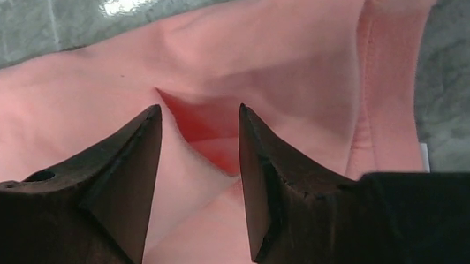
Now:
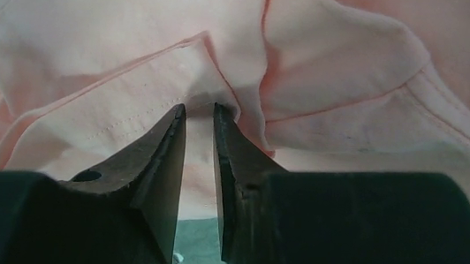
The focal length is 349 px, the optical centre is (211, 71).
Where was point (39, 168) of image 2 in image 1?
out of view
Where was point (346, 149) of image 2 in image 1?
out of view
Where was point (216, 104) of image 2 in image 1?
moved
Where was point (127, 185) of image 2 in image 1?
on the gripper
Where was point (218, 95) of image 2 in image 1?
moved
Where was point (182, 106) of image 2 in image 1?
moved
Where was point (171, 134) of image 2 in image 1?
on the gripper
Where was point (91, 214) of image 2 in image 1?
on the gripper
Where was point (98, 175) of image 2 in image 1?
on the gripper
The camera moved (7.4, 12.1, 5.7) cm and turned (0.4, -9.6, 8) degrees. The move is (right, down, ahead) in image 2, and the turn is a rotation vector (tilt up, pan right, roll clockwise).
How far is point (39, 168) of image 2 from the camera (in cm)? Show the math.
Same point in image 1: out of view, so can't triangulate
Estimated depth ≈ 20.5 cm
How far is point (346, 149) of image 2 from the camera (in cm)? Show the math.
Same point in image 1: out of view, so can't triangulate
Estimated depth ≈ 11.5 cm
